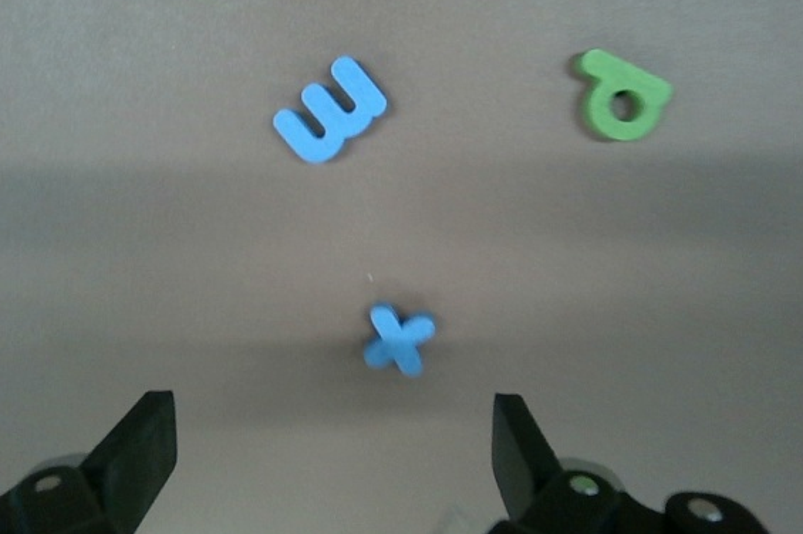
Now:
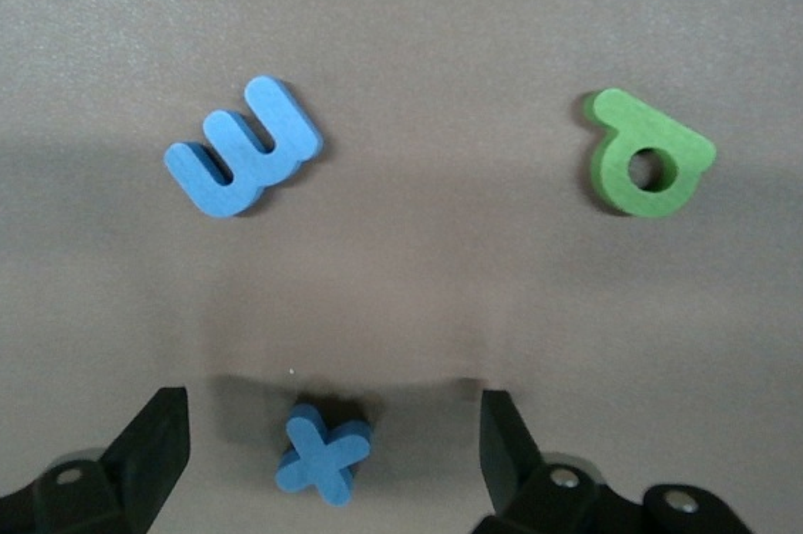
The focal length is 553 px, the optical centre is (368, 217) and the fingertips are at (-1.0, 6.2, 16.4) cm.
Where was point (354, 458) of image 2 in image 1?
[424, 336]
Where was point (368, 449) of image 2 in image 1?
[434, 330]
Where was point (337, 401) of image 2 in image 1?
[406, 297]
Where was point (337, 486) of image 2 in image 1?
[411, 357]
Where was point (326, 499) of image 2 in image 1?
[402, 367]
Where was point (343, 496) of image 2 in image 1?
[416, 364]
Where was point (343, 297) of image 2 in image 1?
[408, 218]
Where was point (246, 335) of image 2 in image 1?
[335, 253]
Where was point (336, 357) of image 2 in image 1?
[404, 263]
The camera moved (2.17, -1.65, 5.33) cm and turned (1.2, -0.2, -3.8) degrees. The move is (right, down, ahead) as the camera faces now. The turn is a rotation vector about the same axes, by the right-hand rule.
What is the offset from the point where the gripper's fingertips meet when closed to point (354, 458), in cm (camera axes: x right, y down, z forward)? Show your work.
In image 1: (424, 336)
Lens distortion: small
Without the rotation = (424, 336) rotated by (-1.2, 0.2, 3.8) degrees = (418, 352)
Shift in y = 352 - 458 = -106 px
Pixels from centre = 352 - 217 = 135 px
Depth = (focal length × move down - pixels from centre × move ahead) / shift = (553 × (-1.65) - 135 × 5.33) / (-106) = (-912.45 - 719.55) / (-106) = -1632 / (-106) = 15.4 cm
Right of the camera = (x - centre x) × depth / focal length = (354 - 368) × 15.4 / 553 = -0.4 cm
Down from the camera = (y - centre y) × depth / focal length = (458 - 217) × 15.4 / 553 = 6.7 cm
Offset = (right, down, depth) - fingertips = (-0.4, 6.7, 15.4) - (-1.0, 6.2, 16.4) = (0.6, 0.5, -1.0) cm
Is that point where the fingertips would close? yes
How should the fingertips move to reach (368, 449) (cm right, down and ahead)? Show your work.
In image 1: (434, 330)
Lens distortion: small
Without the rotation = (434, 330) rotated by (-1.2, 0.2, 3.8) degrees = (428, 346)
Shift in y = 346 - 449 = -103 px
Pixels from centre = 346 - 217 = 129 px
Depth = (focal length × move down - pixels from centre × move ahead) / shift = (553 × (-1.65) - 129 × 5.33) / (-103) = (-912.45 - 687.57) / (-103) = -1600.02 / (-103) = 15.5 cm
Right of the camera = (x - centre x) × depth / focal length = (368 - 368) × 15.5 / 553 = 0.0 cm
Down from the camera = (y - centre y) × depth / focal length = (449 - 217) × 15.5 / 553 = 6.5 cm
Offset = (right, down, depth) - fingertips = (0.0, 6.5, 15.5) - (-1.0, 6.2, 16.4) = (1.0, 0.3, -0.9) cm
Is that point where the fingertips would close? yes
